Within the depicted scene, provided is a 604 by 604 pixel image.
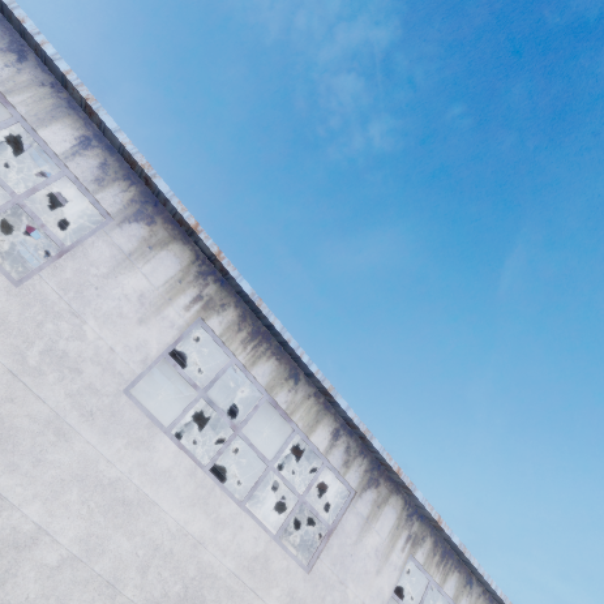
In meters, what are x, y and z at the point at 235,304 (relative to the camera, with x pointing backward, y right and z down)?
(-8.86, -1.45, 0.08)

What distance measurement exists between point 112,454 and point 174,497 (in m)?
1.40

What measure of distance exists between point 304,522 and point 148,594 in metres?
16.9

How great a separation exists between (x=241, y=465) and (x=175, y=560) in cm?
962

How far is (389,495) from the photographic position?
10293mm

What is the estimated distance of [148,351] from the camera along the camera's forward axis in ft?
24.9

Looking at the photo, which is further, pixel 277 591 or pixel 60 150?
pixel 277 591

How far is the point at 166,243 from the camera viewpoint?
8237 millimetres

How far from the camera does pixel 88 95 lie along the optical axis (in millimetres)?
7525

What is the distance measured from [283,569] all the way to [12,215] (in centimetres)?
1669

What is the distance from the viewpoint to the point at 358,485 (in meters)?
9.79

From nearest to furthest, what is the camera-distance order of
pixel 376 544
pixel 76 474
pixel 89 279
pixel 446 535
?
1. pixel 76 474
2. pixel 89 279
3. pixel 376 544
4. pixel 446 535

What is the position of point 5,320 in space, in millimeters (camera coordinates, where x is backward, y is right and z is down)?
(-6398, -4762, 301)

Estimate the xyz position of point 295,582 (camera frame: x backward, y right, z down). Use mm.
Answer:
(-8357, -153, 5894)

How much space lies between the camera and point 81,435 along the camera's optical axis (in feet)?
21.9

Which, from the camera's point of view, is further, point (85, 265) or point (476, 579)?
point (476, 579)

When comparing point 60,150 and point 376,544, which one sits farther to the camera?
point 376,544

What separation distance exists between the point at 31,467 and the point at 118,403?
1589mm

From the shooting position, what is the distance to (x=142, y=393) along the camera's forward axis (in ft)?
73.1

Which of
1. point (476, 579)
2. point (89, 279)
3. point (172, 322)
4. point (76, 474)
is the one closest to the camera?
point (76, 474)

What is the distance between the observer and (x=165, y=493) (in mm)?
7238

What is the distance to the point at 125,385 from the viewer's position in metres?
7.24

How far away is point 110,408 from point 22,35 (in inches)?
265
